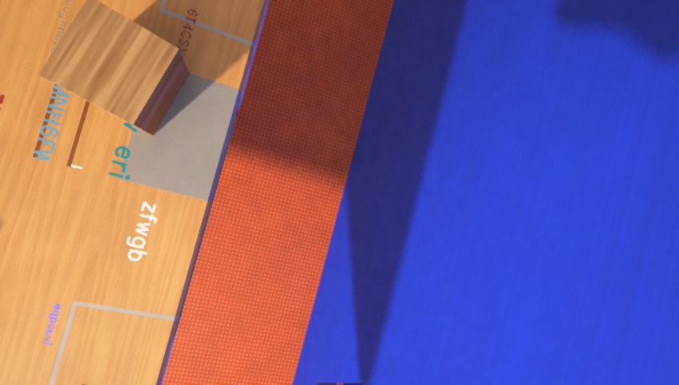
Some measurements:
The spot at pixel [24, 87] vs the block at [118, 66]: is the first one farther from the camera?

yes

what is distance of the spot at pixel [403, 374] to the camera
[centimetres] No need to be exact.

52 centimetres

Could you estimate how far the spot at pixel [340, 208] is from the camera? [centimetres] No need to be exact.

102 centimetres

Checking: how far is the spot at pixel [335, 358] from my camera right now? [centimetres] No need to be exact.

77 centimetres

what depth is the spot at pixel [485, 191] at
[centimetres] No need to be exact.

45 centimetres

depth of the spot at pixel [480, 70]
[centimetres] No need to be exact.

53 centimetres

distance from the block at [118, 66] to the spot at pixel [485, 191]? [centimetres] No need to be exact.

40 centimetres

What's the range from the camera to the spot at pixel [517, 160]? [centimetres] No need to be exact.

41 centimetres

